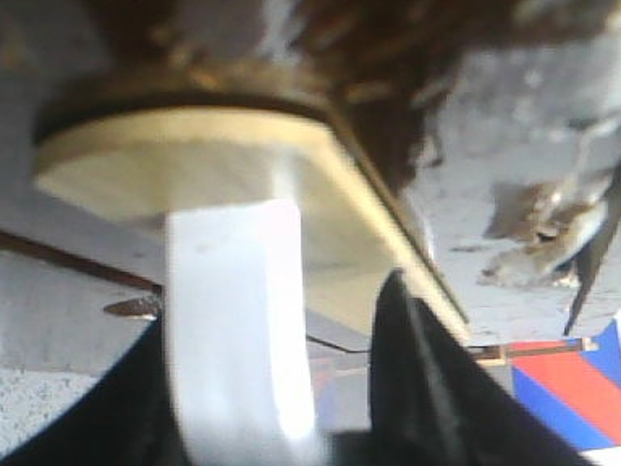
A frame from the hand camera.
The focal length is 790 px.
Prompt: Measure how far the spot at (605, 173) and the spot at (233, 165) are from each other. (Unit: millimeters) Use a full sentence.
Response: Measured in 3D, the distance from the spot at (605, 173) to the spot at (233, 165) is 49 mm.

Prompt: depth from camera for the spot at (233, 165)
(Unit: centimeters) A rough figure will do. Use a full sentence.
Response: From the viewpoint of this photo, the spot at (233, 165) is 7 cm away.

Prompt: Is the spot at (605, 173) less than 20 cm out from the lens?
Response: Yes.

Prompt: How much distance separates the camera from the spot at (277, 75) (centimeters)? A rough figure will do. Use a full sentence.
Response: The distance between the lens and the spot at (277, 75) is 7 cm.

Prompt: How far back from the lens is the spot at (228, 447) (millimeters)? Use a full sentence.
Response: The spot at (228, 447) is at a depth of 83 mm.

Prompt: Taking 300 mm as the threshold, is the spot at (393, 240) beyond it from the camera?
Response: No.

